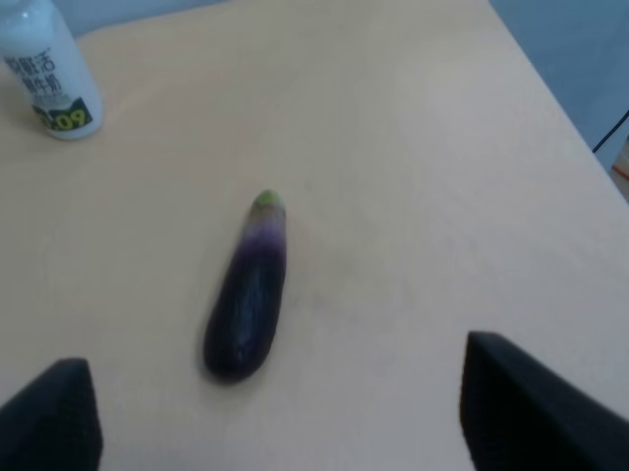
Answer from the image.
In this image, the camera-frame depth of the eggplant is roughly 39 cm.
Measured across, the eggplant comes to 4 cm.
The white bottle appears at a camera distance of 45 cm.
